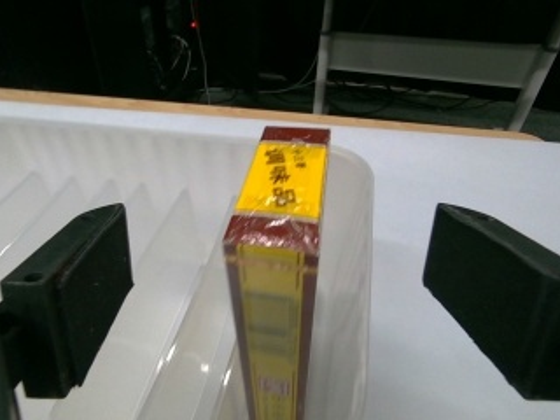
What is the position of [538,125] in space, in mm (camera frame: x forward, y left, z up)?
(1877, -1192, 395)

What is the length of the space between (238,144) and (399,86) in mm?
2028

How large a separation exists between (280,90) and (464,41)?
0.848m

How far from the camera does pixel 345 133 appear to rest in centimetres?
37.5

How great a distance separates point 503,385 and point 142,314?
7.43 inches

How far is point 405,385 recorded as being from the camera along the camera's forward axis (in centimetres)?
19.3

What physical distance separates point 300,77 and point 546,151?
1670 millimetres

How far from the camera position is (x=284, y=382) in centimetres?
12.7

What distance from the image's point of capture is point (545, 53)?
1.359 meters

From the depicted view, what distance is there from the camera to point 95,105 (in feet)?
1.524

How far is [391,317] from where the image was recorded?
0.222 meters

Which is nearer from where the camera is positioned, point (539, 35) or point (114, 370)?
point (114, 370)

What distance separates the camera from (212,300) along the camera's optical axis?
0.173 m

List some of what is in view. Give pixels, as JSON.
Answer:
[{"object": "clear ribbed plastic tray", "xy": [6, 175]}]

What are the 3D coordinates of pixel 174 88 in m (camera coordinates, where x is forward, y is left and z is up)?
(1.830, 0.523, 0.599)

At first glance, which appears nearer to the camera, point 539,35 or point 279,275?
point 279,275

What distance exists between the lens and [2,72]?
47.70 inches

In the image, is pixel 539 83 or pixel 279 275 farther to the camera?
pixel 539 83
